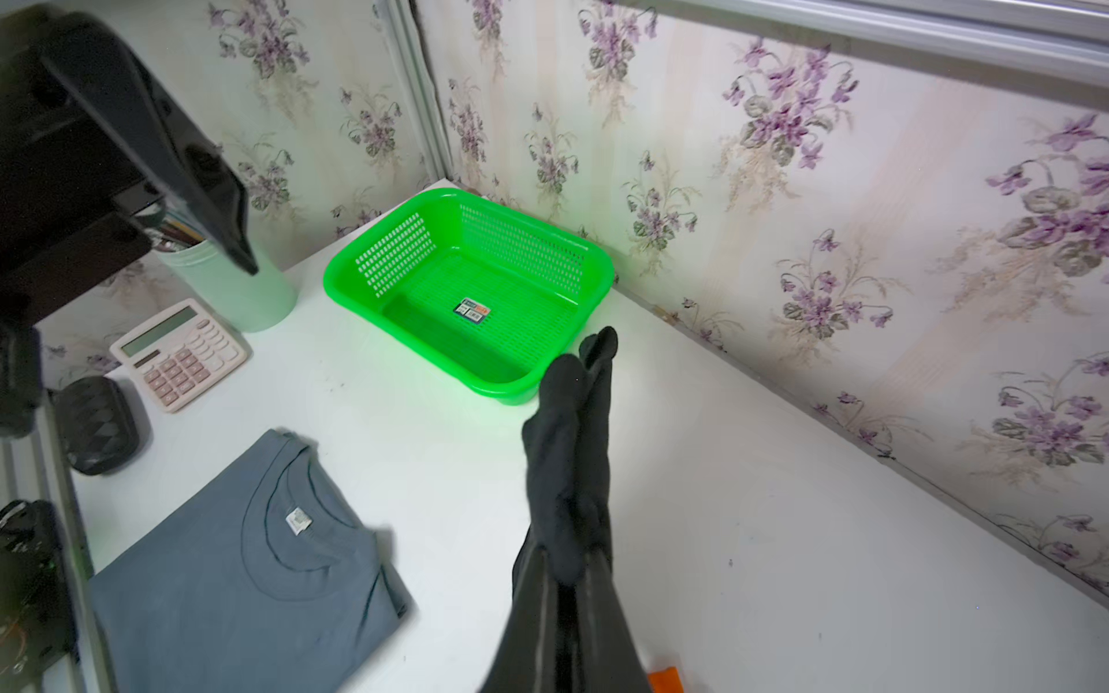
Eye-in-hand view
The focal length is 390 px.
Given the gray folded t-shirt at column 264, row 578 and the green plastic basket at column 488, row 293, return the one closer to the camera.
The gray folded t-shirt, it seems.

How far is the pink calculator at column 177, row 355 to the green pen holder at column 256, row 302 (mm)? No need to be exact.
Around 130 mm.

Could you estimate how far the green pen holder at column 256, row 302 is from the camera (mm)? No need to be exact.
About 593 mm.

